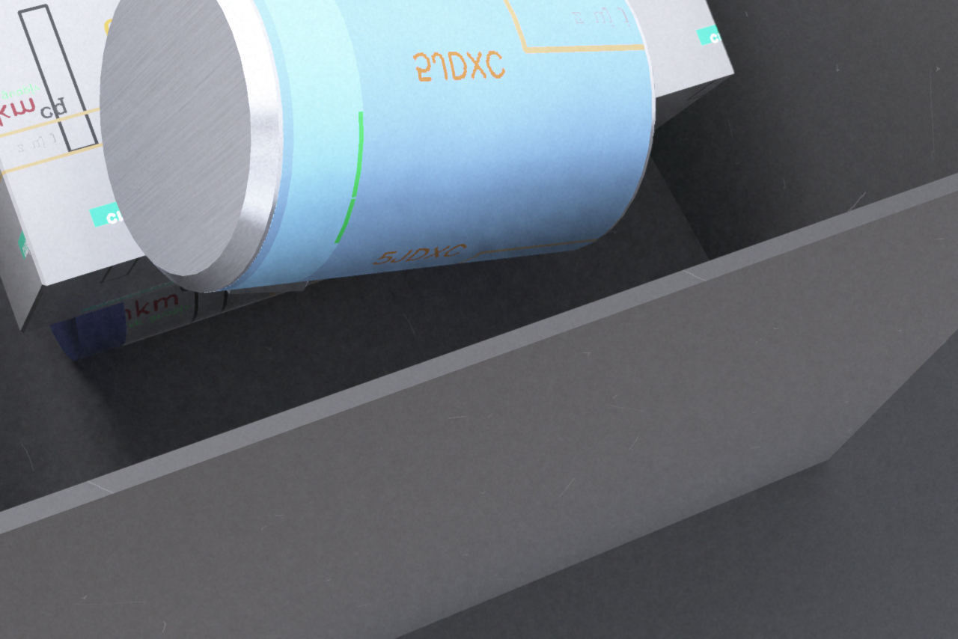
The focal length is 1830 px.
Question: What distance is there between the can located at [370, 132] and pixel [239, 370]?
Answer: Approximately 234 millimetres

Question: Does pixel [511, 329] fall at a range of less than 500 millimetres from the camera?
Answer: No

Question: I need to know which is nearer the camera, the can located at [370, 132] or pixel [853, 31].
Answer: The can located at [370, 132]

Question: Please tell me the depth of pixel [239, 370] as seen from the camera.
Answer: Approximately 598 millimetres

Question: Checking: how far is pixel [897, 397] from my camera right now?
Answer: Approximately 649 millimetres

